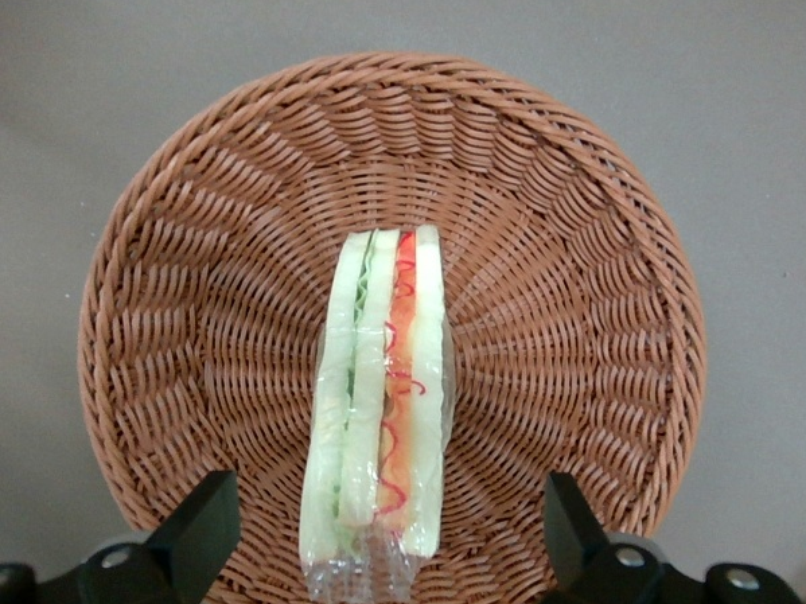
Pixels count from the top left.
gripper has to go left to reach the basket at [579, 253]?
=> No
